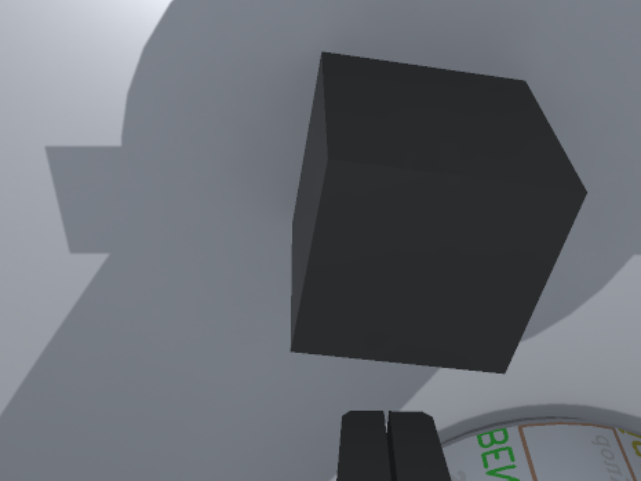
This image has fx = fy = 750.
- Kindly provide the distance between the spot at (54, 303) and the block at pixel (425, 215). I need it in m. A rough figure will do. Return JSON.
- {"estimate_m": 0.08}
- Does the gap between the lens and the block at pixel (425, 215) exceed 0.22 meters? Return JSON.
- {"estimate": false}
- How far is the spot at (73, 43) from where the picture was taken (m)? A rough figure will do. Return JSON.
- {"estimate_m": 0.11}
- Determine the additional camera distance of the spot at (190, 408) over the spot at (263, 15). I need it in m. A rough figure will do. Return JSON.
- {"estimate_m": 0.05}
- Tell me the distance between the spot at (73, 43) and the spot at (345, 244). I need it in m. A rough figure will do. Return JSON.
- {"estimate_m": 0.05}
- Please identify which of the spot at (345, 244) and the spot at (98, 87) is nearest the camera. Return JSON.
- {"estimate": "spot at (345, 244)"}
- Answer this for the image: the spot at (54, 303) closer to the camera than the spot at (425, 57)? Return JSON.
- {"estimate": false}
